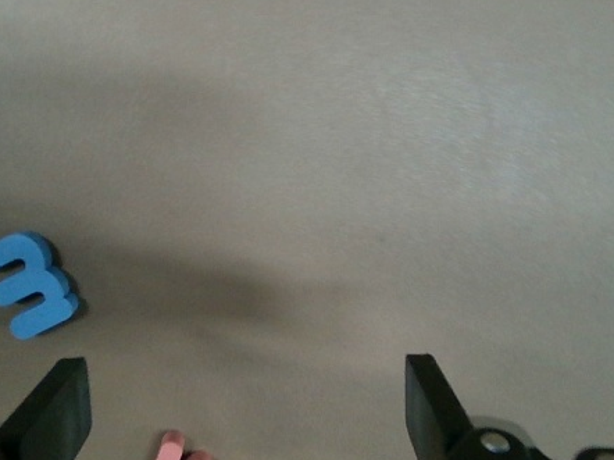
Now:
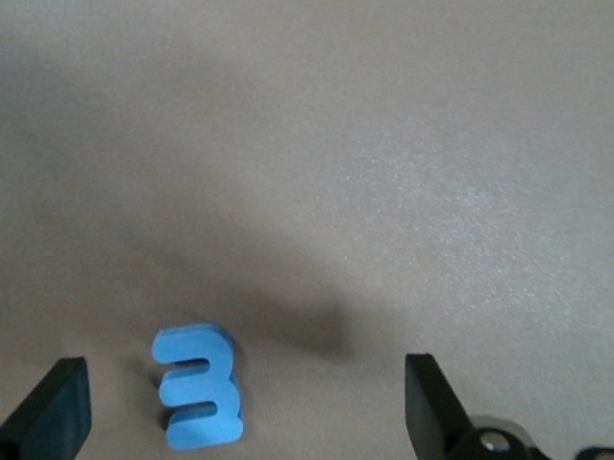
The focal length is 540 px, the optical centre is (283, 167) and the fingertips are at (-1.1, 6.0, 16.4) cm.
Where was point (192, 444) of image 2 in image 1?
[32, 330]
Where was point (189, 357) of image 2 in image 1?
[6, 262]
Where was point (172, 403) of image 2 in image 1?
[6, 303]
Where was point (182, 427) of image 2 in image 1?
[20, 319]
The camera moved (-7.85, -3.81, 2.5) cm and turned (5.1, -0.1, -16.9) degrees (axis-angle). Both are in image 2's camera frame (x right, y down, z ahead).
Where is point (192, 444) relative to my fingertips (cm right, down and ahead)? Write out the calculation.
In image 1: (32, 330)
Lens distortion: small
Corrected for the turn = (32, 330) rotated by (-5.1, 0.1, 16.9) degrees = (-18, 300)
Parallax in x = -18 − 192 = -210 px
Pixels from centre = -18 − 283 = -301 px
Depth = (focal length × move right − pixels from centre × move ahead) / parallax = (540 × (-7.85) − (-301) × 2.5) / (-210) = (-4239 − (-752.5)) / (-210) = -3486.5 / (-210) = 16.6 cm
Right of the camera = (x − centre x) × depth / focal length = (192 − 283) × 16.6 / 540 = -2.8 cm
Down from the camera = (y − centre y) × depth / focal length = (444 − 167) × 16.6 / 540 = 8.5 cm
From the fingertips = (right, down, depth) − fingertips = (-2.8, 8.5, 16.6) − (-1.1, 6.0, 16.4) = (-1.7, 2.5, 0.2) cm
Between the fingers? no
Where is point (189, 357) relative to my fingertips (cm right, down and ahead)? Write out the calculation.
In image 1: (6, 262)
Lens distortion: small
Corrected for the turn = (6, 262) rotated by (-5.1, 0.1, 16.9) degrees = (-19, 225)
Parallax in x = -19 − 189 = -208 px
Pixels from centre = -19 − 283 = -302 px
Depth = (focal length × move right − pixels from centre × move ahead) / parallax = (540 × (-7.85) − (-302) × 2.5) / (-208) = (-4239 − (-755)) / (-208) = -3484 / (-208) = 16.8 cm
Right of the camera = (x − centre x) × depth / focal length = (189 − 283) × 16.8 / 540 = -2.9 cm
Down from the camera = (y − centre y) × depth / focal length = (357 − 167) × 16.8 / 540 = 5.9 cm
From the fingertips = (right, down, depth) − fingertips = (-2.9, 5.9, 16.8) − (-1.1, 6.0, 16.4) = (-1.8, -0.1, 0.4) cm
Between the fingers? yes
